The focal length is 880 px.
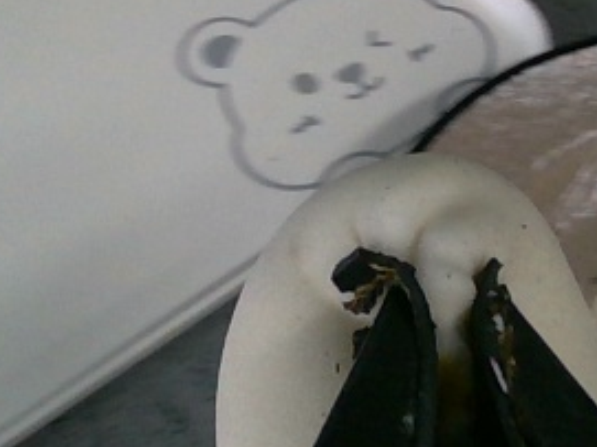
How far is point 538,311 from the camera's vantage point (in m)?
0.11

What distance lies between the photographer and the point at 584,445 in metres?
0.07

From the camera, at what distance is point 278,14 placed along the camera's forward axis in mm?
358

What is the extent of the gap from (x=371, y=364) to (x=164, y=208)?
0.779 feet

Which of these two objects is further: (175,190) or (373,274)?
(175,190)

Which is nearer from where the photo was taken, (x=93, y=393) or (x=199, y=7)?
(x=93, y=393)

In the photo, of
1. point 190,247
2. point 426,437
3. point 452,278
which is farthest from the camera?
point 190,247

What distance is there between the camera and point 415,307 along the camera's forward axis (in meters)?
0.09

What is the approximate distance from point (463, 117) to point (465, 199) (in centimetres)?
16.1

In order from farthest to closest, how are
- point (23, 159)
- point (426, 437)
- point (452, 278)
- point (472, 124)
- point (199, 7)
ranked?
point (199, 7) → point (23, 159) → point (472, 124) → point (452, 278) → point (426, 437)

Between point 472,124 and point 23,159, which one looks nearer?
point 472,124

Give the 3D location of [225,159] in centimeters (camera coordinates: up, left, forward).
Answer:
(2.4, 2.6, 32.4)

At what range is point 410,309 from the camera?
3.60 inches

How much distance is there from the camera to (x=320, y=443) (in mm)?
75

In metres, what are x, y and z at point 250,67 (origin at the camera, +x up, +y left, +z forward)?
(0.062, 0.019, 0.345)

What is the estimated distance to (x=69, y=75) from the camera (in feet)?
1.14

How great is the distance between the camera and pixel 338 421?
0.08 m

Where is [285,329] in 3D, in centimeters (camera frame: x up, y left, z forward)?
(-1.3, 0.1, 11.3)

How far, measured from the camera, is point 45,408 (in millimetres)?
274

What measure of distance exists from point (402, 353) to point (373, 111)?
0.25 meters

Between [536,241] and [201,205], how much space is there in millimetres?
216

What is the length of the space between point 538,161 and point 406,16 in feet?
0.36

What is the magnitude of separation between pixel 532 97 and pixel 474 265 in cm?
18.2
